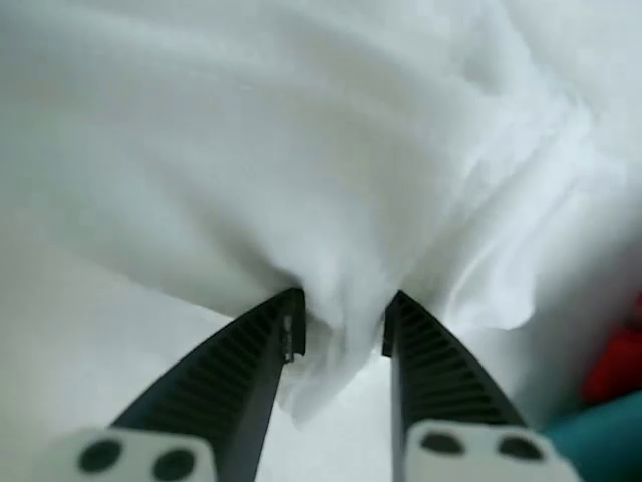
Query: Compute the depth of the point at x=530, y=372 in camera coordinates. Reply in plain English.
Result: It's roughly 13.8cm from the lens.
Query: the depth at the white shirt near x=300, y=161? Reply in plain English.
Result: Maybe 13.1cm.
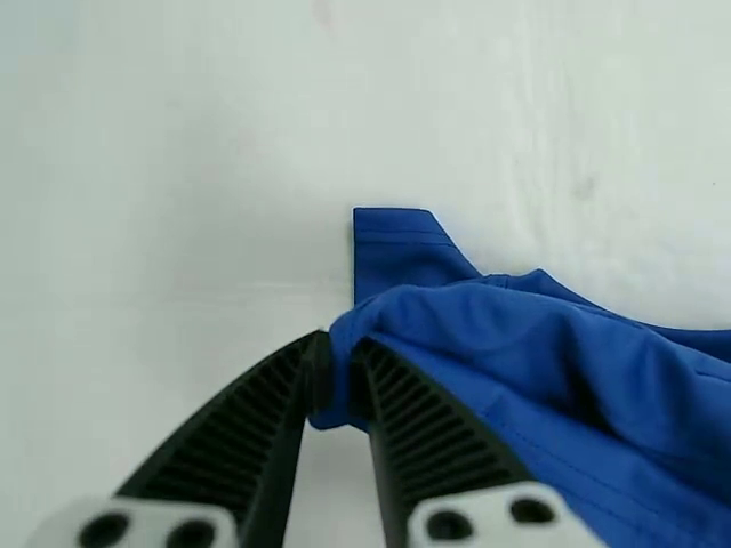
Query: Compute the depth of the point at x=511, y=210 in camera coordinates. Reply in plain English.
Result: It's roughly 24.0cm from the lens.
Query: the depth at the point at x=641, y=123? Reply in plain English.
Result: Maybe 22.1cm.
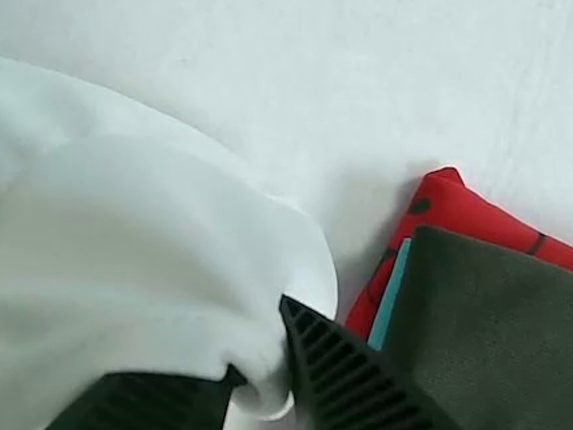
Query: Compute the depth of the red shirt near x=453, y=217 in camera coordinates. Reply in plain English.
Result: It's roughly 23.4cm from the lens.
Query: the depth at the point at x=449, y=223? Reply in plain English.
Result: Maybe 23.2cm.
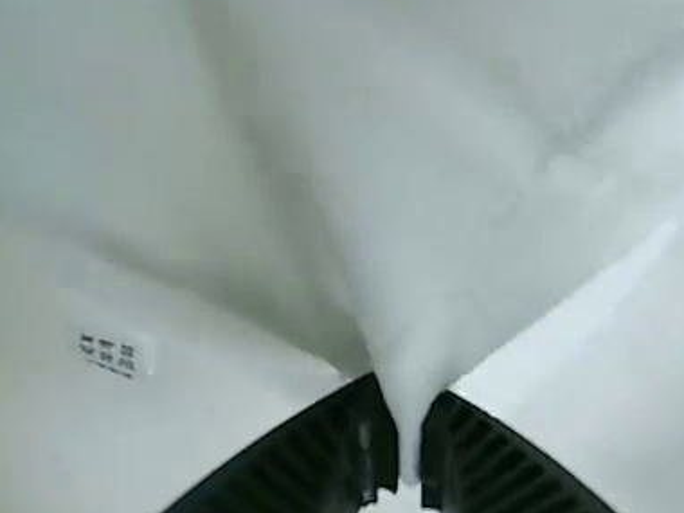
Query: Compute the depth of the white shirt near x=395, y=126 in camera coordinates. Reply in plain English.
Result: It's roughly 13.1cm from the lens.
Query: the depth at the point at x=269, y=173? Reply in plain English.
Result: Maybe 13.8cm.
